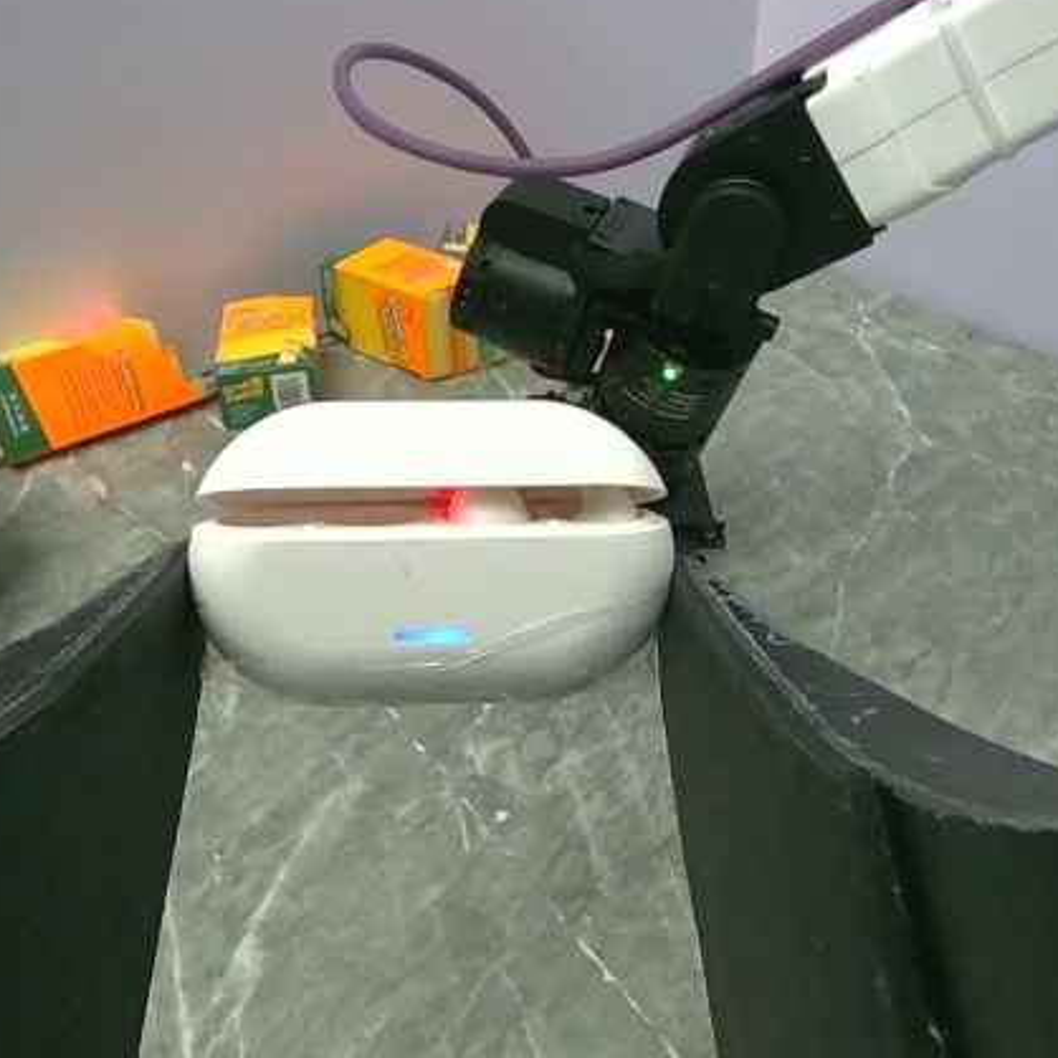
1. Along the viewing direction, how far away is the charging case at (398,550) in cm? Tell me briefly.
In this image, the depth of the charging case at (398,550) is roughly 12.9 centimetres.
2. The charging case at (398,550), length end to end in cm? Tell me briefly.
Measured along its longest side, the charging case at (398,550) is about 6.4 centimetres.
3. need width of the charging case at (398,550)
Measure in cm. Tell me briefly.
The true width of the charging case at (398,550) is 4.2 centimetres.
